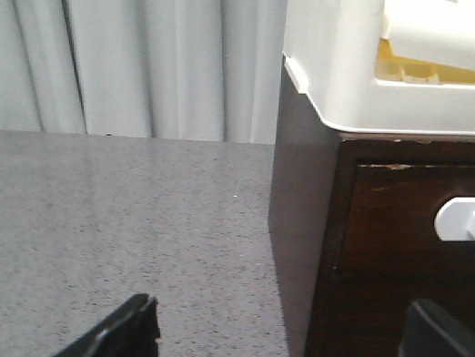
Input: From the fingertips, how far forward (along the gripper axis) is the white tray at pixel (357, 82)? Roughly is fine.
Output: Moving straight along its axis, the tool tip reaches the level of the white tray at pixel (357, 82) after 148 mm.
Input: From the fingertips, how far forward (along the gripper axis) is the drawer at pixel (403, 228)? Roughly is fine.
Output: Moving straight along its axis, the tool tip reaches the level of the drawer at pixel (403, 228) after 153 mm.
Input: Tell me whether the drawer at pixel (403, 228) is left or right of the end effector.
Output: Measured against the claw, the drawer at pixel (403, 228) lies right.
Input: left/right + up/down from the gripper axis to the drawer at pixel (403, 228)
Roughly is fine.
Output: The in-plane displacement from the gripper axis to the drawer at pixel (403, 228) amounts to 75 mm right and 40 mm down.
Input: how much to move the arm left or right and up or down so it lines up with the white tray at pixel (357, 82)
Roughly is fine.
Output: Before approaching the white tray at pixel (357, 82), the arm must first move 41 mm right and 47 mm up.
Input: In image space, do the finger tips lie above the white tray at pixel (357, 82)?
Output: No.
